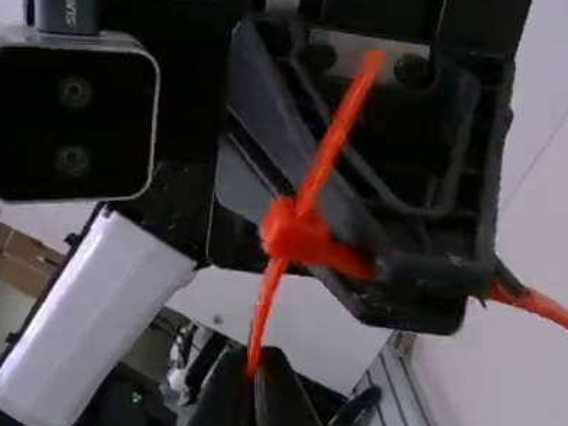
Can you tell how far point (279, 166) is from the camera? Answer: 0.109 metres
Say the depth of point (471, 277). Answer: 0.078 metres
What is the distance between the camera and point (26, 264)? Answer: 2.778 metres
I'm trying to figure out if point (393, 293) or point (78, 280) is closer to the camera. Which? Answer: Point (393, 293)
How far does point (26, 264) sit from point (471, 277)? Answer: 3.013 metres
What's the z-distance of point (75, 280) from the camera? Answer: 0.293 metres
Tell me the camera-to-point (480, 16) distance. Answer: 0.131 metres
